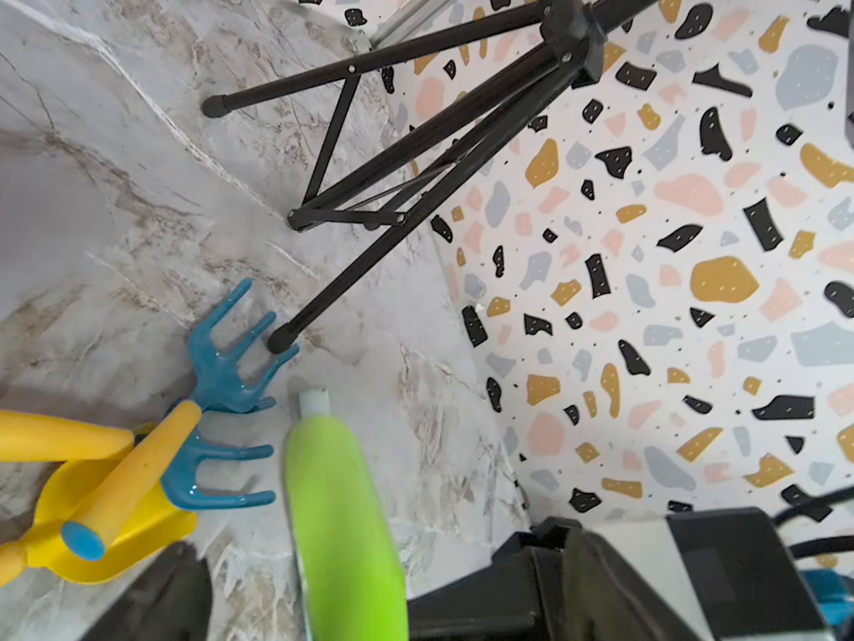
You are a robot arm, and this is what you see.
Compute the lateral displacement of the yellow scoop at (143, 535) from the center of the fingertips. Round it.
Left by 15cm.
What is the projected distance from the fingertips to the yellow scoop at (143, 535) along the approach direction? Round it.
15cm.
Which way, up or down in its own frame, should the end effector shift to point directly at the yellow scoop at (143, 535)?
Down.
